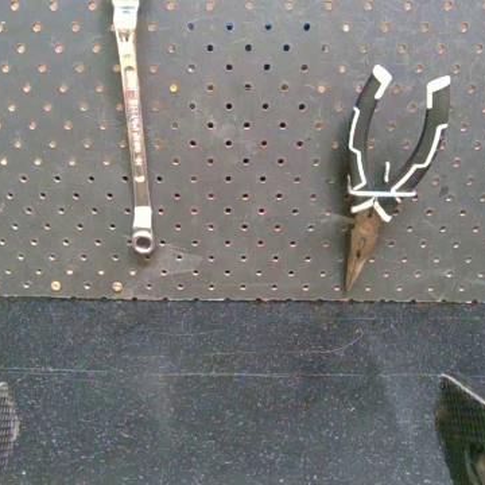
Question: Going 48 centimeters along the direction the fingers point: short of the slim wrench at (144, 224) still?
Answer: Nope

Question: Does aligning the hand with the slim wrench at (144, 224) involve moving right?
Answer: Nope

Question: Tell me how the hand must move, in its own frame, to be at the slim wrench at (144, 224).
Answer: Left by 6.8 centimeters / down by 6.1 centimeters / forward by 22.9 centimeters

